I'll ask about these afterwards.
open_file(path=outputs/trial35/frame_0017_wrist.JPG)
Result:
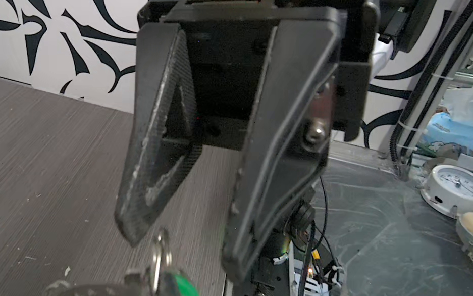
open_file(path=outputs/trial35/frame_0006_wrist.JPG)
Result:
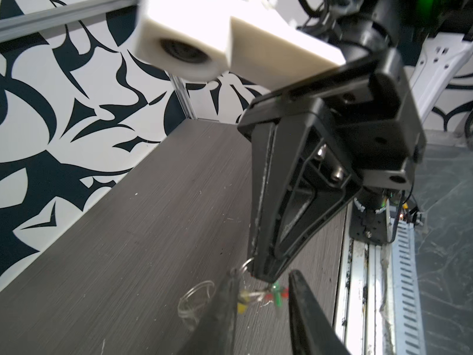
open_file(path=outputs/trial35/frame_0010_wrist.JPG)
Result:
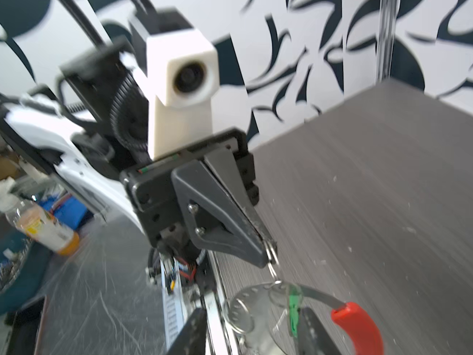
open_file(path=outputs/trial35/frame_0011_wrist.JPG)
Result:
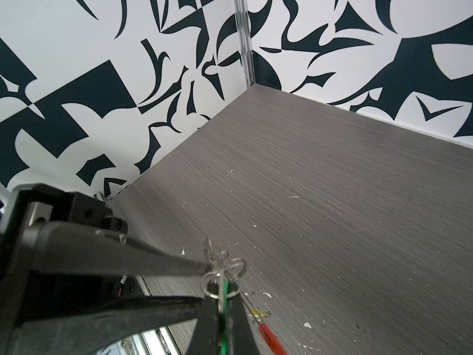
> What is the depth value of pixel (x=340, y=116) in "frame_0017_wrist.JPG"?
about 16.9 centimeters
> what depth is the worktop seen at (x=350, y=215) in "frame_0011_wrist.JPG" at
about 44.2 centimeters
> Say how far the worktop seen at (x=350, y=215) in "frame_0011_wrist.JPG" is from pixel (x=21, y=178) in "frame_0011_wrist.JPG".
about 81.0 centimeters
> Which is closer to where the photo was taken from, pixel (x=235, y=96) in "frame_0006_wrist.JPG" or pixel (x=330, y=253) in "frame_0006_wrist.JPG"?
pixel (x=330, y=253) in "frame_0006_wrist.JPG"
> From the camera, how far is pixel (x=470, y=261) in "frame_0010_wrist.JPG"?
about 37.4 centimeters
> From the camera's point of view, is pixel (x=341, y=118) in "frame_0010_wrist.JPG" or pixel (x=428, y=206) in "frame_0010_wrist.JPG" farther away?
pixel (x=341, y=118) in "frame_0010_wrist.JPG"
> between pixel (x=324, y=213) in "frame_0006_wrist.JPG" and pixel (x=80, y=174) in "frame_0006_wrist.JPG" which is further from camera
pixel (x=80, y=174) in "frame_0006_wrist.JPG"
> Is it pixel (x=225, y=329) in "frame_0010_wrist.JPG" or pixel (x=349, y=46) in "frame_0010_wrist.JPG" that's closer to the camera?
pixel (x=225, y=329) in "frame_0010_wrist.JPG"
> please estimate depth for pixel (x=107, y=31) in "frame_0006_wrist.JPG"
about 64.8 centimeters
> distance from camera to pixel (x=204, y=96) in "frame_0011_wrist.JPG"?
about 77.3 centimeters
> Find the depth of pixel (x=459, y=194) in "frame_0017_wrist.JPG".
about 68.6 centimeters
